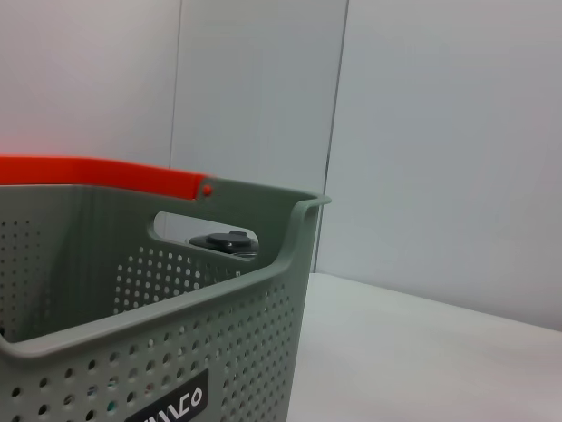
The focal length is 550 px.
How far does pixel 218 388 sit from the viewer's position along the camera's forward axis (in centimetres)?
28.7

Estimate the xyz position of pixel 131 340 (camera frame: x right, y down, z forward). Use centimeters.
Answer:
(-6.0, 5.2, 22.3)

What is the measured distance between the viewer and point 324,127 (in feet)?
2.95

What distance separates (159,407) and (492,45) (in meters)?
0.75

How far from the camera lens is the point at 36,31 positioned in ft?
1.45

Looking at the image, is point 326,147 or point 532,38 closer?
point 532,38

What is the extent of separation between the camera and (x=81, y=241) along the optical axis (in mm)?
489

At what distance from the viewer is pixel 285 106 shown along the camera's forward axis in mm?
785

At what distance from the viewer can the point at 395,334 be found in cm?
68.8

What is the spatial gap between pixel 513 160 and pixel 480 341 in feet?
0.91

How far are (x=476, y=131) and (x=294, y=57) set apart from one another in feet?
0.96

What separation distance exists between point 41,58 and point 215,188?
0.574ft

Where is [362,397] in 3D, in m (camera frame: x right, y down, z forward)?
(0.075, 0.172, 0.512)

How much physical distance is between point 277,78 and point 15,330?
462 mm

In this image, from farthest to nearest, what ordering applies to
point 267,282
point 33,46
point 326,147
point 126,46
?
point 326,147, point 126,46, point 33,46, point 267,282

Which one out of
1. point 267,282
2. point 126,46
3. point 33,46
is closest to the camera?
point 267,282

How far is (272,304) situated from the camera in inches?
13.17

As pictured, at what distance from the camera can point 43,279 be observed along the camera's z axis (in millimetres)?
470

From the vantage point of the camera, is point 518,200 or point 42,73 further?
point 518,200

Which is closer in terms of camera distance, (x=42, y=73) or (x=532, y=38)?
(x=42, y=73)

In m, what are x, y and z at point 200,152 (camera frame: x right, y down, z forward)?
(-0.093, -0.068, 0.639)

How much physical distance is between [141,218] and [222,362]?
0.23 metres

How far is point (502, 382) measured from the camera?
0.58 meters
